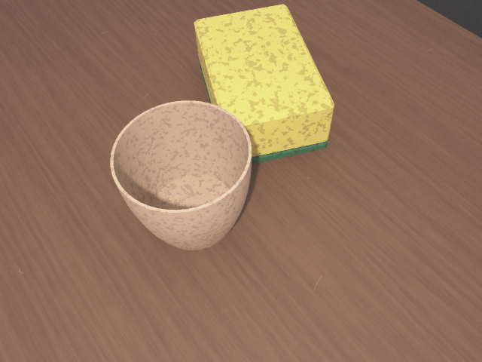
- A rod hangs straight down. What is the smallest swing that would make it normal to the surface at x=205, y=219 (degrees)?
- Around 87°.
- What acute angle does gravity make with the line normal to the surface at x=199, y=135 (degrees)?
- Around 82°.
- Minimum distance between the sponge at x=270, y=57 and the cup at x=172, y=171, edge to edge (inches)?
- Around 0.2 inches.
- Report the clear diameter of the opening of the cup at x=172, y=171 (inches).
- Around 2.6 inches.
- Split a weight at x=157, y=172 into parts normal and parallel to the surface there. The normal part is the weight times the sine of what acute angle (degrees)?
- Around 15°.
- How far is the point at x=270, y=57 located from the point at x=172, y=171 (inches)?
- Around 3.6 inches.
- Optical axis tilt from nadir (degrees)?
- Around 35°.
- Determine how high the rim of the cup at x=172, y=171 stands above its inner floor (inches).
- Around 2.1 inches.
